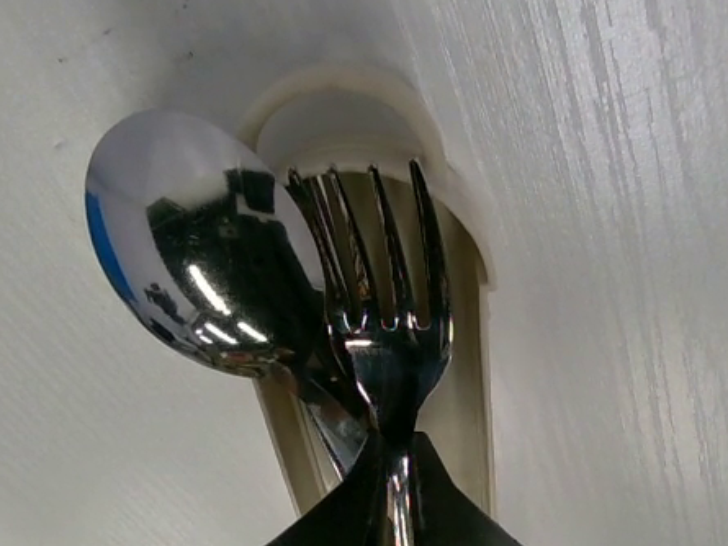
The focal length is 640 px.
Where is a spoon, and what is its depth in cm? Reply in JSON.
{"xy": [203, 246], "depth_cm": 10.4}
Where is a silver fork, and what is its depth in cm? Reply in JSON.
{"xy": [396, 357], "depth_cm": 12.5}
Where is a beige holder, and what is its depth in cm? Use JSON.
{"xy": [352, 120], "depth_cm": 11.5}
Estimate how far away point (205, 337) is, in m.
0.111
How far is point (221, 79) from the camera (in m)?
0.113
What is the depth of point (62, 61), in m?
0.111
